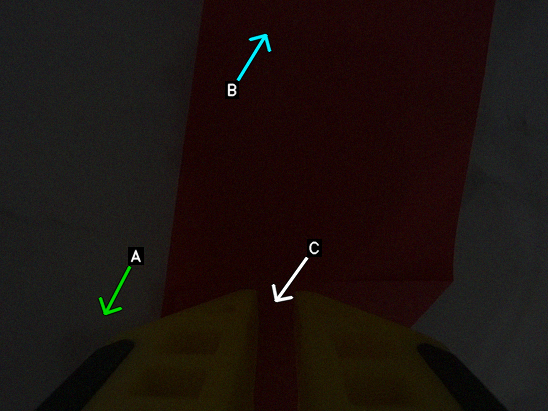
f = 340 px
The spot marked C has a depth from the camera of 4 inches.
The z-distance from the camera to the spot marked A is 3 inches.
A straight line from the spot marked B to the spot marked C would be 3 inches long.
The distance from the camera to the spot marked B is 3 inches.
